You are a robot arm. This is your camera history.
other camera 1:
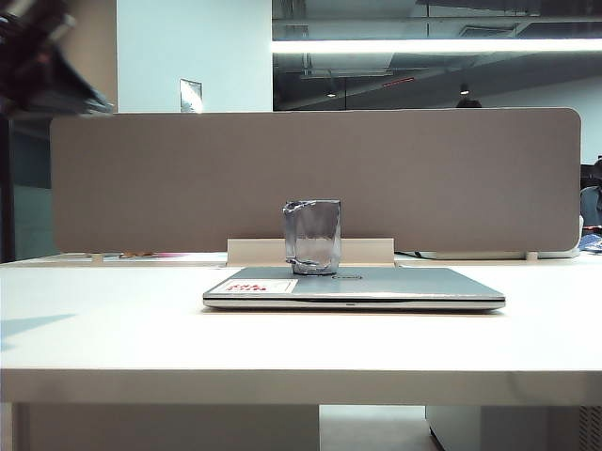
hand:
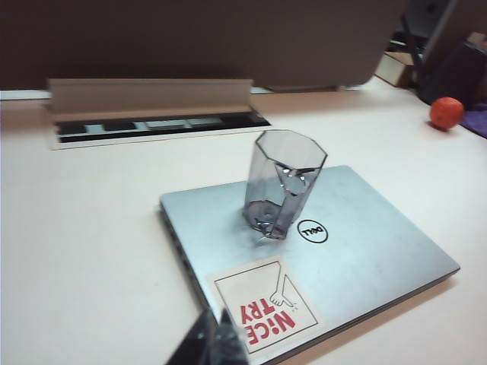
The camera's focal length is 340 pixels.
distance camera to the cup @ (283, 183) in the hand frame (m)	0.351
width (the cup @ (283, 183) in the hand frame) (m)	0.072
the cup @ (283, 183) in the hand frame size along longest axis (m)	0.124
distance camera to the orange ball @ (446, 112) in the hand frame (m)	0.843
